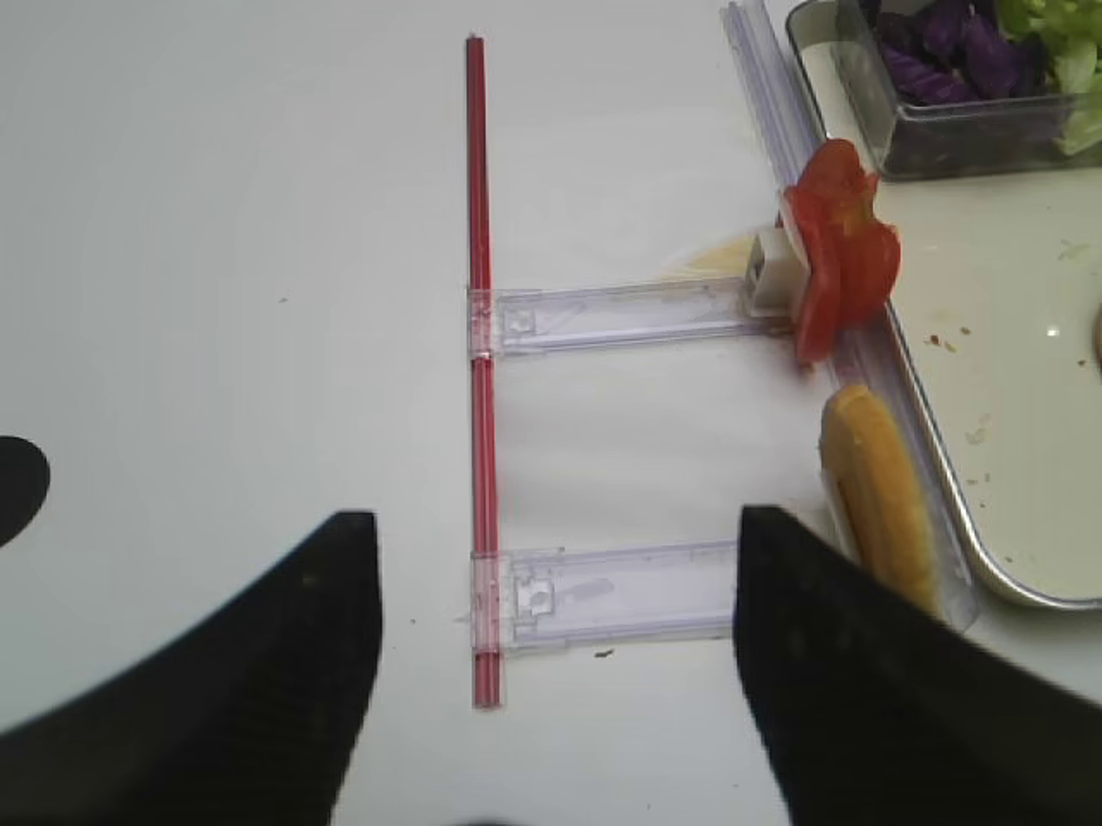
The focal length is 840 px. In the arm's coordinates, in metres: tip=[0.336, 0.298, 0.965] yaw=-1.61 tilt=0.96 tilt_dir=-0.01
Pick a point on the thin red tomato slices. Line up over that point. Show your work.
Thin red tomato slices: at (844, 260)
Going straight down, the gripper lands at: (571, 785)
Offset right in the image ≈ 0.121 m
Offset up in the image ≈ 0.197 m
Image right, in the arm's axes = (cos(yaw), sin(yaw)) = (cos(-1.61), sin(-1.61)) = (-0.039, -0.999)
Image up, in the arm's axes = (-sin(yaw), cos(yaw)) = (0.999, -0.039)
Move = offset right · image right + offset up · image up = 0.121 · (-0.039, -0.999) + 0.197 · (0.999, -0.039) = (0.192, -0.129) m
Target = tip + move = (0.336, 0.298) + (0.192, -0.129) = (0.528, 0.169) m
Length of the move = √(0.192² + (-0.129)²) = 0.231 m
Already lined up (within 0.02 m)? 0.231 ≥ 0.02, so no
